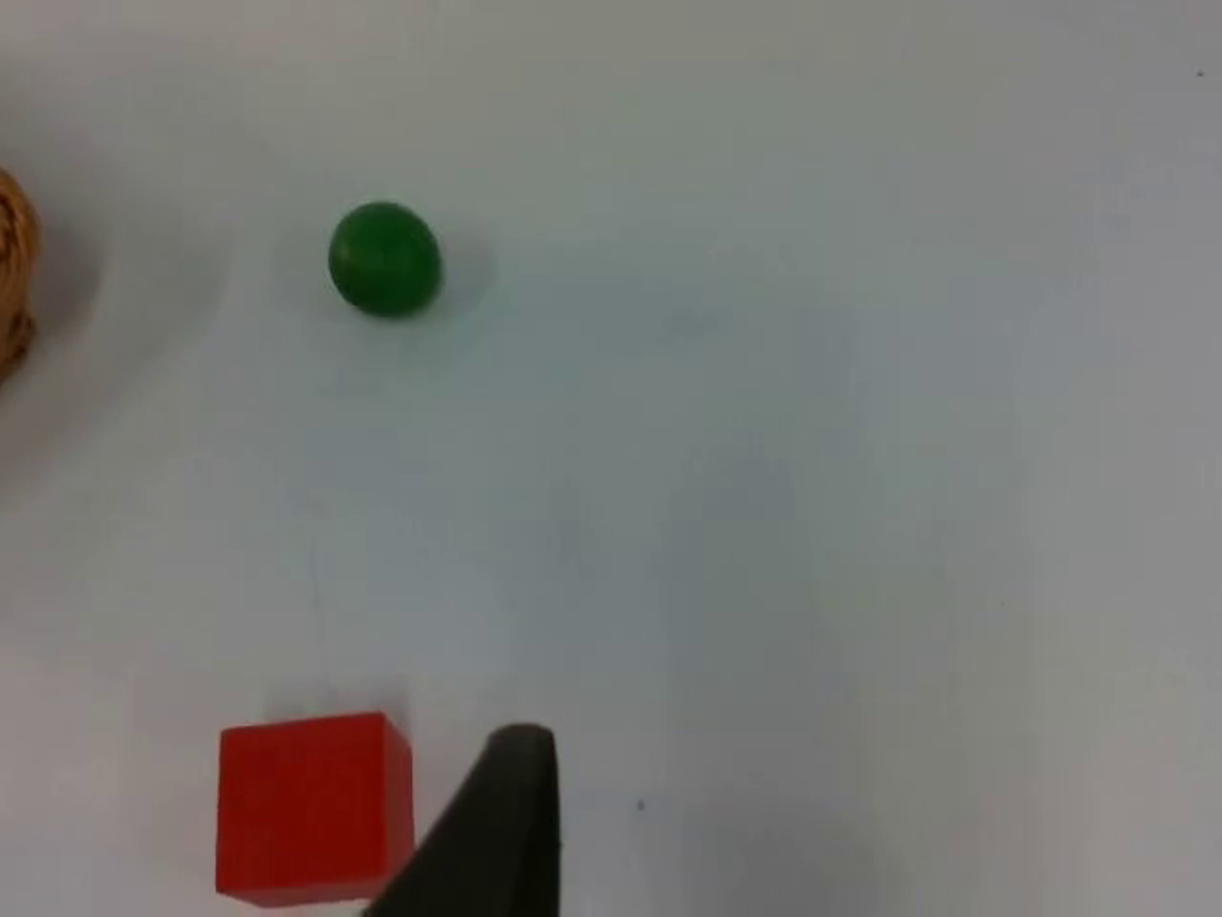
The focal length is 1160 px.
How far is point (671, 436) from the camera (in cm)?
45.1
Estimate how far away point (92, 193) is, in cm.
51.1
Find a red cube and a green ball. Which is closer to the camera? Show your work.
Red cube: at (316, 826), depth: about 34.0 cm
Green ball: at (384, 258), depth: about 45.0 cm
Compare the depths: 34.0 < 45.0
Closer: red cube
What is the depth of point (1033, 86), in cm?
52.5
